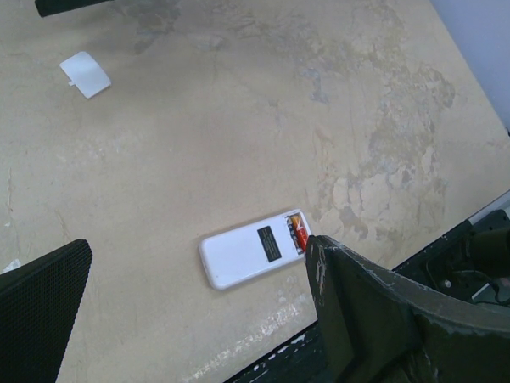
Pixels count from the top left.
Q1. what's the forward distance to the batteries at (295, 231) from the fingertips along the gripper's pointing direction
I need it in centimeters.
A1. 15.3 cm.

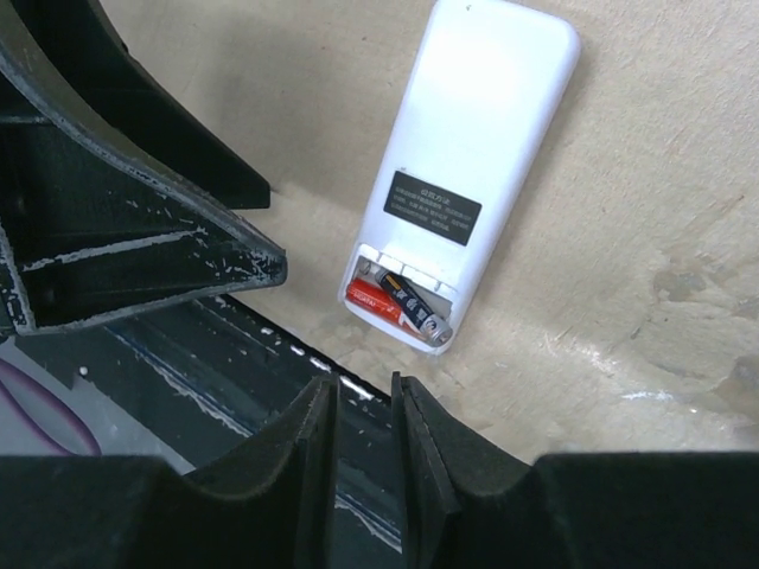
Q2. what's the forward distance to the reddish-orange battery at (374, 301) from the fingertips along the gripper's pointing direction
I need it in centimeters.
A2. 6.5 cm.

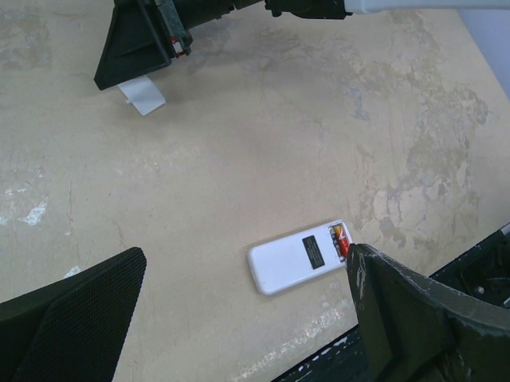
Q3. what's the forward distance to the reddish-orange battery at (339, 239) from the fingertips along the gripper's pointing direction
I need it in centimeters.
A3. 15.4 cm.

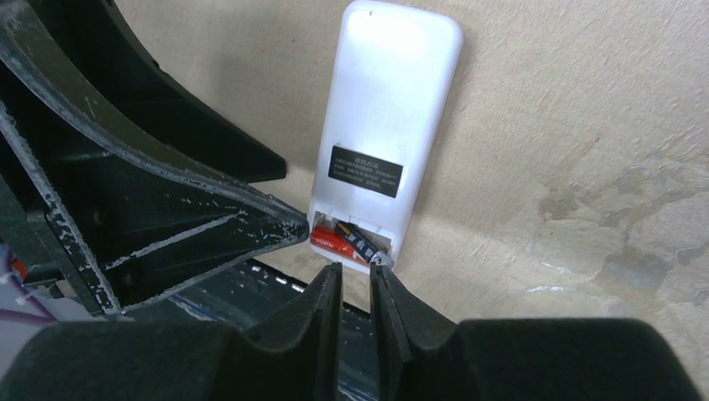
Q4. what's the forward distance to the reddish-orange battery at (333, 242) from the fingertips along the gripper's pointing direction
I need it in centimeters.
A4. 4.1 cm.

